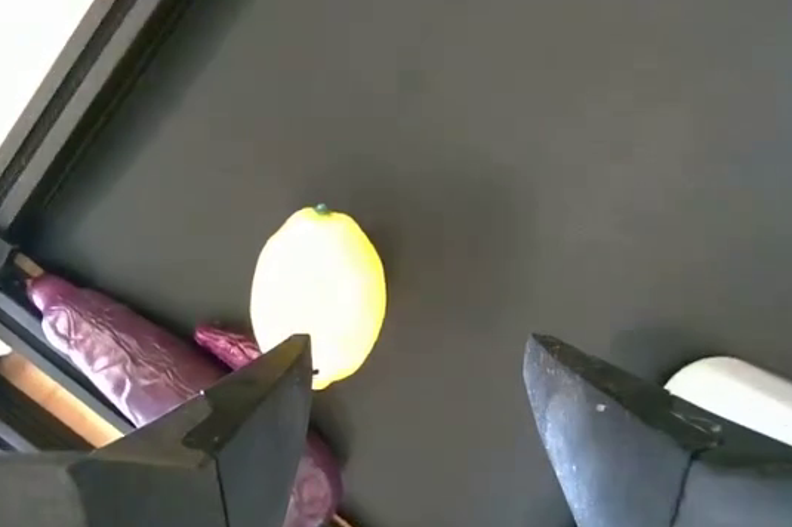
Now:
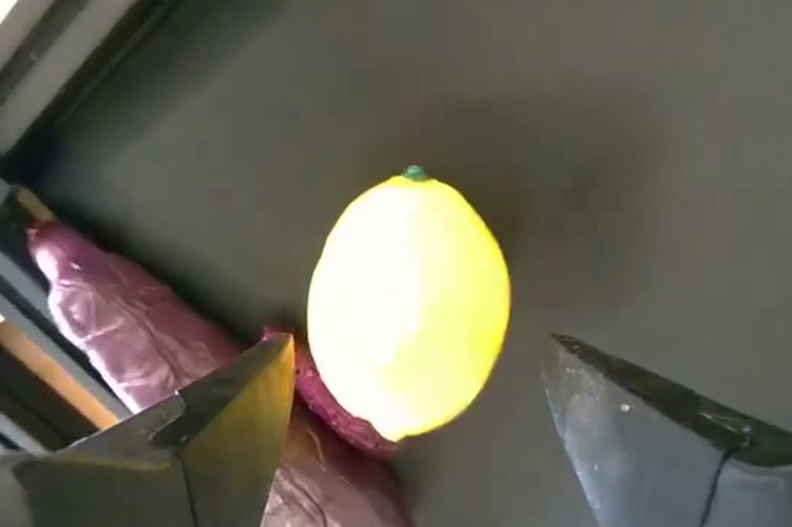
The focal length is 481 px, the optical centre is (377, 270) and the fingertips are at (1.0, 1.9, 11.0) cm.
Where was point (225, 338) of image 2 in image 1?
[172, 338]
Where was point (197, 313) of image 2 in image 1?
[149, 320]
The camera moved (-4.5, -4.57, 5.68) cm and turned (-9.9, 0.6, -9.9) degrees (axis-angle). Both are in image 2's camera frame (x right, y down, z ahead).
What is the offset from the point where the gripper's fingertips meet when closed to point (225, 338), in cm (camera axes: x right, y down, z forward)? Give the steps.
Same point in image 1: (172, 338)
Lens distortion: small
With the camera's turn undone = (172, 338) rotated by (9.9, -0.6, 9.9) degrees = (165, 218)
Shift in y = 218 - 338 = -120 px
Pixels from centre = 218 - 270 = -52 px
Depth = (focal length · move down - pixels from centre · move ahead) / shift = (481 · (-4.57) - (-52) · 5.68) / (-120) = (-2198.17 - (-295.36)) / (-120) = -1902.81 / (-120) = 15.9 cm
Right of the camera = (x - centre x) · depth / focal length = (225 - 377) · 15.9 / 481 = -5.0 cm
Down from the camera = (y - centre y) · depth / focal length = (338 - 270) · 15.9 / 481 = 2.2 cm
From the fingertips = (right, down, depth) - fingertips = (-5.0, 2.2, 15.9) - (1.0, 1.9, 11.0) = (-6.0, 0.3, 4.9) cm
Is that point where the fingertips would close? no
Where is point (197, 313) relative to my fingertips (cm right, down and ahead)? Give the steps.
Same point in image 1: (149, 320)
Lens distortion: small
With the camera's turn undone = (149, 320) rotated by (9.9, -0.6, 9.9) degrees = (144, 196)
Shift in y = 196 - 313 = -117 px
Pixels from centre = 196 - 270 = -74 px
Depth = (focal length · move down - pixels from centre · move ahead) / shift = (481 · (-4.57) - (-74) · 5.68) / (-117) = (-2198.17 - (-420.32)) / (-117) = -1777.85 / (-117) = 15.2 cm
Right of the camera = (x - centre x) · depth / focal length = (197 - 377) · 15.2 / 481 = -5.7 cm
Down from the camera = (y - centre y) · depth / focal length = (313 - 270) · 15.2 / 481 = 1.4 cm
From the fingertips = (right, down, depth) - fingertips = (-5.7, 1.4, 15.2) - (1.0, 1.9, 11.0) = (-6.7, -0.5, 4.2) cm
Is that point where the fingertips would close? no
